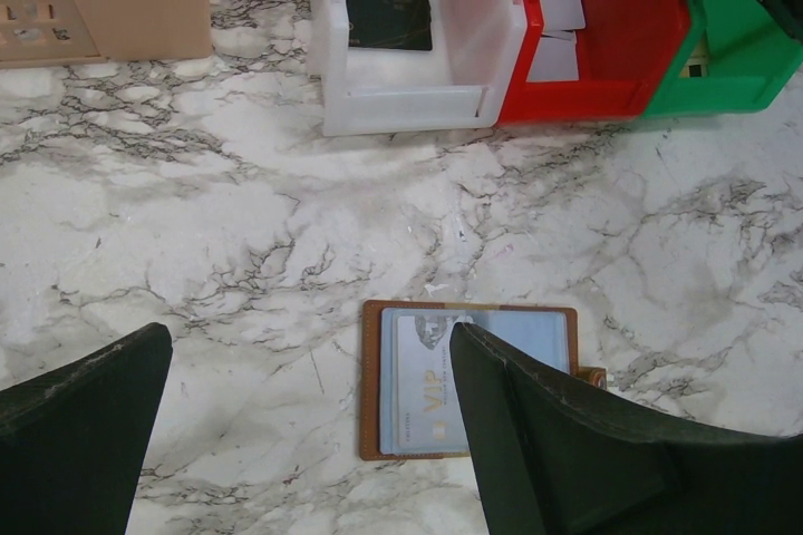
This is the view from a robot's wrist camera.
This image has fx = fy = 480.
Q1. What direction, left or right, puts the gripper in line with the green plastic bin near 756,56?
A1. right

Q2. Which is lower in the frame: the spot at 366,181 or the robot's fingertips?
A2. the robot's fingertips

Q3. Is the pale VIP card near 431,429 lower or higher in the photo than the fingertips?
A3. lower

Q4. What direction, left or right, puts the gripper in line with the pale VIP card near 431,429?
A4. right

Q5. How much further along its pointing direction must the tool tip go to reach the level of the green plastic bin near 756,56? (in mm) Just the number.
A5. 284

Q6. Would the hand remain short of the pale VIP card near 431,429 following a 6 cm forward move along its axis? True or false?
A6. false

